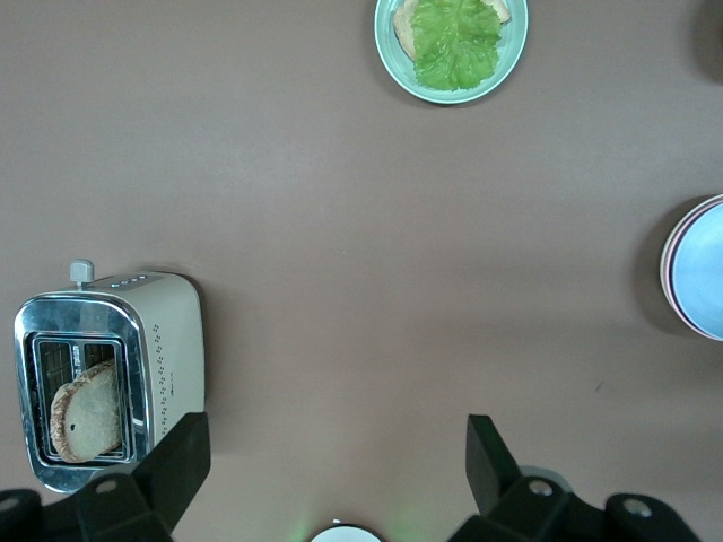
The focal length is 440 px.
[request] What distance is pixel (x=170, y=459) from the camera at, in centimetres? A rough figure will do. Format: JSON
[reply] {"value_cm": 12}
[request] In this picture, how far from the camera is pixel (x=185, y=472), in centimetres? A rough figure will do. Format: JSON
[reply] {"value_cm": 13}
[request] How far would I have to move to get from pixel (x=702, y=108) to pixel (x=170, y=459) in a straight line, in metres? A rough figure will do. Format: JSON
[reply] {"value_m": 0.75}
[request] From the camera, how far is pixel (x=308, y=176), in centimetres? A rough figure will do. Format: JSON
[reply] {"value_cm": 62}
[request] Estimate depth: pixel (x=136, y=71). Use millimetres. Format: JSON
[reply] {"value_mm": 609}
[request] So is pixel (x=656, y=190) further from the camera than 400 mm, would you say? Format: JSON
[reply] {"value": true}
